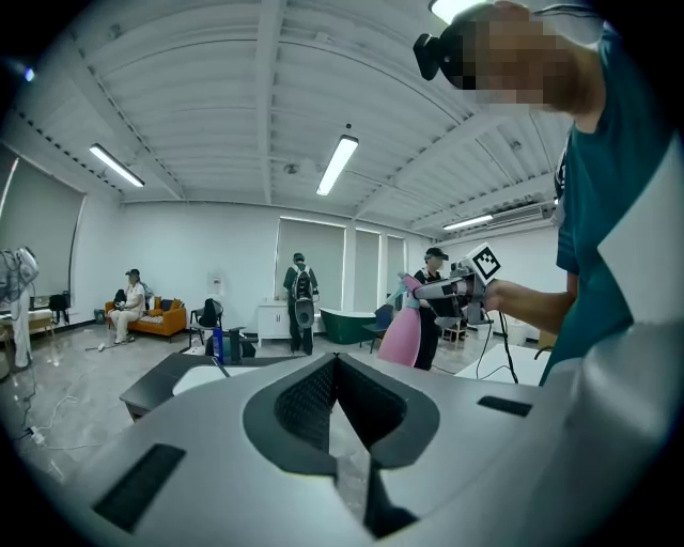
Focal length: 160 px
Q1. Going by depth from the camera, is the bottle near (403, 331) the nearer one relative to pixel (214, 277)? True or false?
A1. True

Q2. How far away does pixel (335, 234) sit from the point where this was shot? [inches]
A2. 155.9

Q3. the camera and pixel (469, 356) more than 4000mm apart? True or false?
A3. False

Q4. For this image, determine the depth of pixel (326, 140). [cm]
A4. 173.4

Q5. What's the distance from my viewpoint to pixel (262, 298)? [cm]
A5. 323.6

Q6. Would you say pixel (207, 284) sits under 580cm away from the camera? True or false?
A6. True

